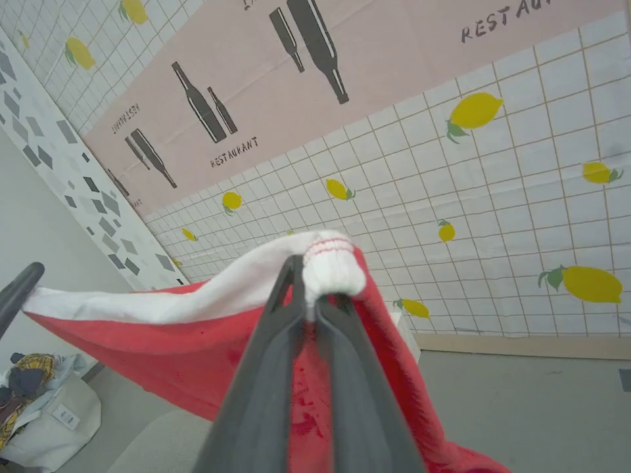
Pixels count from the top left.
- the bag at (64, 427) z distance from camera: 121 cm.
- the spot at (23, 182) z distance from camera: 130 cm.
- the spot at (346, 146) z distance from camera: 63 cm.
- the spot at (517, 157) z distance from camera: 51 cm.
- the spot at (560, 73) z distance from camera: 43 cm.
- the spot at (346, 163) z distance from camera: 65 cm.
